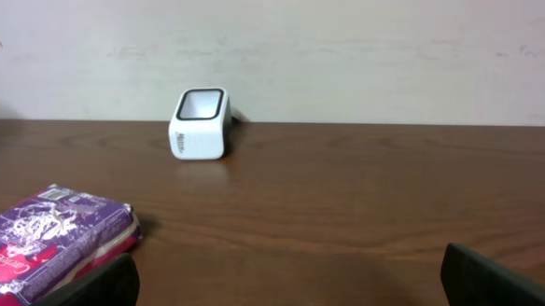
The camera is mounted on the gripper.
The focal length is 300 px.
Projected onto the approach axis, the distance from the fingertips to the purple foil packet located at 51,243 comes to 14.1 cm.
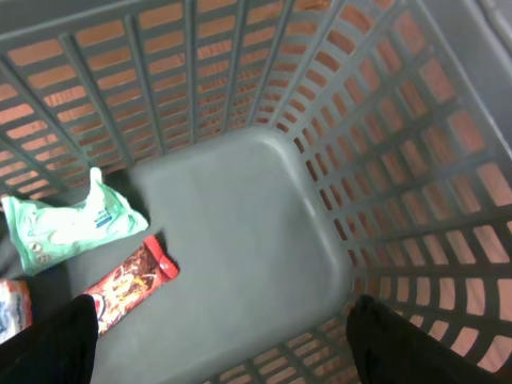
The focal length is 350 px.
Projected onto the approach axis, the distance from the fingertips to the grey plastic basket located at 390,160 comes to 18.2 cm.
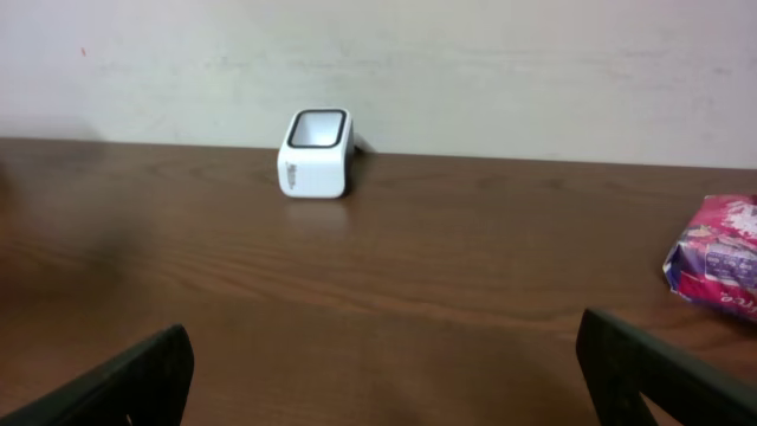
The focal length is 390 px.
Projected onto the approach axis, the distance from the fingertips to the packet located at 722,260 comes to 18.2 cm.
